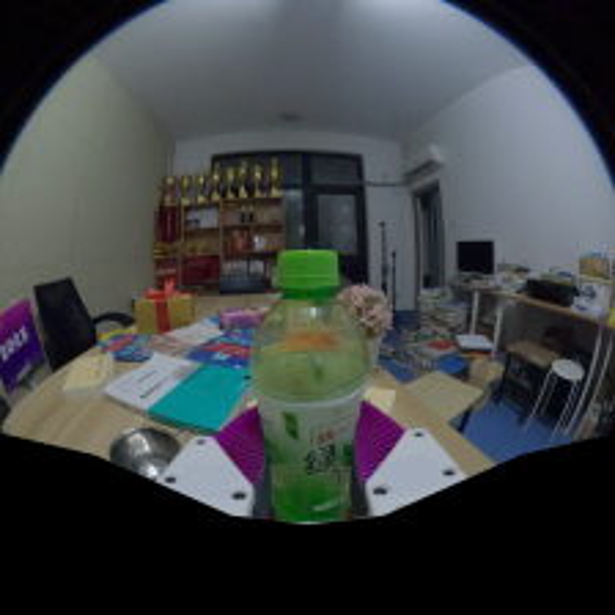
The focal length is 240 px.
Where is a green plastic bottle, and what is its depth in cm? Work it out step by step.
Pixel: (311, 355)
Endpoints: (253, 385), (363, 385)
Size in the image = 363 − 253 = 110 px
Physical size ≈ 4.6 cm
Depth = focal length × physical size / size in the image = 240 × 4.6 / 110 = 10.0 cm
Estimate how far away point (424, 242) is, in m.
3.544
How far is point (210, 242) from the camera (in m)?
2.953
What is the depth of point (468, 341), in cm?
159.1
